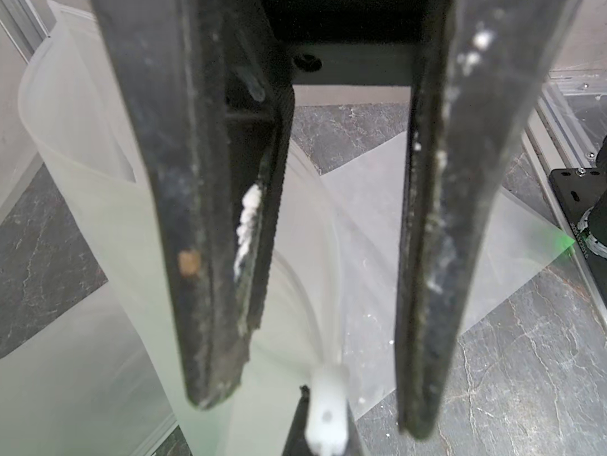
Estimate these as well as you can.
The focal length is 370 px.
How much farther off is the surface at 558,301 than the white slider at pixel 326,401? Answer: 28.9 cm.
what depth is the surface at 481,338 at Answer: 36.7 cm.
Which is more close to camera, the surface at 586,234 or the surface at 555,361? Answer: The surface at 555,361.
I'd like to know the distance between the white slider at pixel 326,401 and the surface at 586,234. Answer: 44.4 cm.
